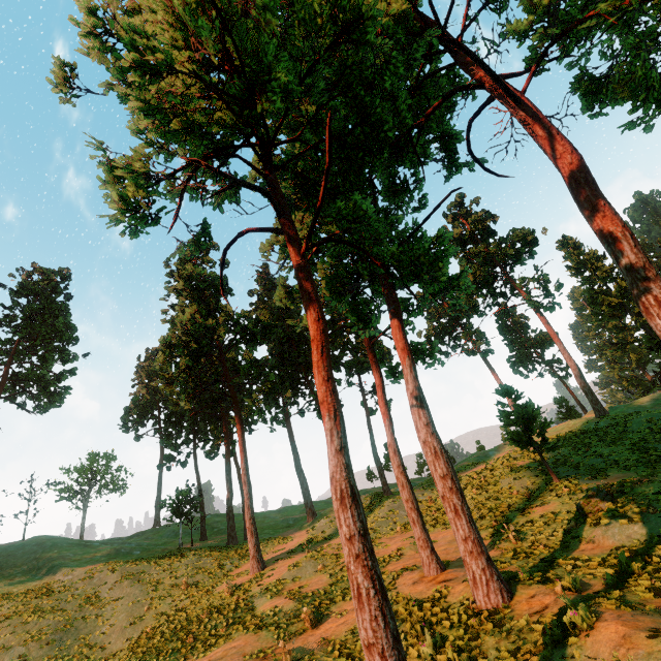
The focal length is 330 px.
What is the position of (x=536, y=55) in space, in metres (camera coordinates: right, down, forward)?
(7.34, -9.80, 11.77)

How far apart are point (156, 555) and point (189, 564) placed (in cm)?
650

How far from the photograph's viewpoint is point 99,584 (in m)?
25.5

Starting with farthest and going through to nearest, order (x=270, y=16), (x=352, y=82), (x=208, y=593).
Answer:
(x=208, y=593)
(x=352, y=82)
(x=270, y=16)

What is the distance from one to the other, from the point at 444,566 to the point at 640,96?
16.3 metres

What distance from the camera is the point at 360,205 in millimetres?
8102

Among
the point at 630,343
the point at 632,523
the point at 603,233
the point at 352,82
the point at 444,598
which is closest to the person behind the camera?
the point at 603,233

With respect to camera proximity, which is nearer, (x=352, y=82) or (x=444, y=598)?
(x=352, y=82)

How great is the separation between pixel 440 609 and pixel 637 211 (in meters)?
103

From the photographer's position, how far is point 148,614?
21.6 metres

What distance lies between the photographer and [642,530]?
1136cm

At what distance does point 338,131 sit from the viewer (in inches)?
396

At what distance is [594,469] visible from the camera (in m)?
21.1

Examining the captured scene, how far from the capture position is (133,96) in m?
6.35

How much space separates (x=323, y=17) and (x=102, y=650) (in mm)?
31185

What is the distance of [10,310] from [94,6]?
168ft

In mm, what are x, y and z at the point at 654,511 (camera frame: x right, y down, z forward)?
(11435, 6401, 11672)

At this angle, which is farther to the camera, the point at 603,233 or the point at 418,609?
the point at 418,609

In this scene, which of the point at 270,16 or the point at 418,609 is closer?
the point at 270,16

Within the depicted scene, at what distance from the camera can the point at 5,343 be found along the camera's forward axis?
41.1 metres

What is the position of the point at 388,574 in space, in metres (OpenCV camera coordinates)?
(2.74, 11.48, 15.53)

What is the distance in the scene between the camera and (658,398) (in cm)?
3300

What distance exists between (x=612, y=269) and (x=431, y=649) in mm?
55157
